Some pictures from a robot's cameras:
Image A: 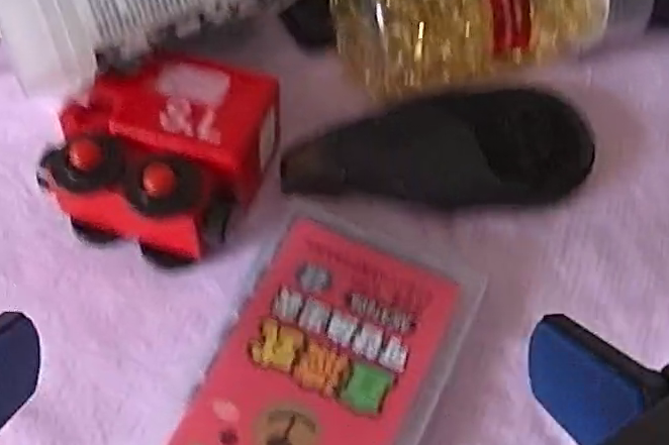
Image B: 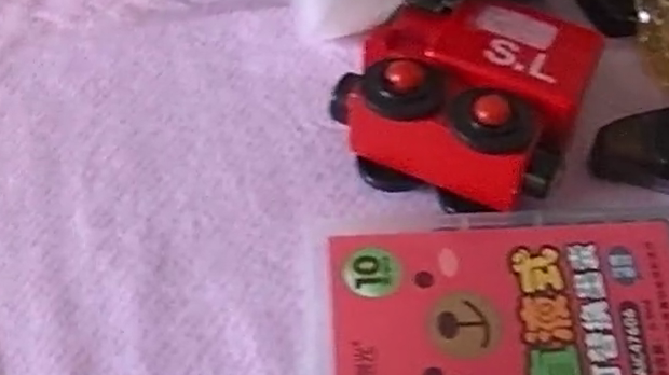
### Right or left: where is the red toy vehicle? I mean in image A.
left

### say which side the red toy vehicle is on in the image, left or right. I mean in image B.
right

